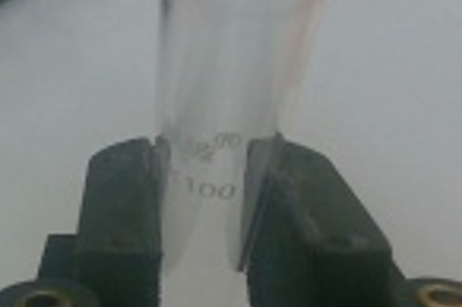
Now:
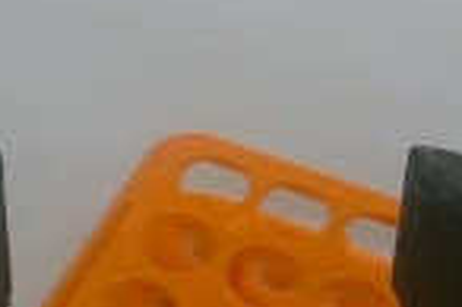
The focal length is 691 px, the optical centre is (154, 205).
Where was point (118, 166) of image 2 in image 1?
out of view
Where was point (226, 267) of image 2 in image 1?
out of view
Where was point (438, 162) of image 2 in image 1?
on the gripper
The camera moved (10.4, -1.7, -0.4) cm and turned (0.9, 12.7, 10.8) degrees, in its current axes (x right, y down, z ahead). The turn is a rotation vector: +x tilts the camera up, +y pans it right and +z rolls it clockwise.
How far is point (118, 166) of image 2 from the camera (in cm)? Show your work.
In image 1: out of view, so can't triangulate
Estimated depth ≈ 25.2 cm
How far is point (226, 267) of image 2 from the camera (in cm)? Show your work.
In image 1: out of view, so can't triangulate
Estimated depth ≈ 16.7 cm
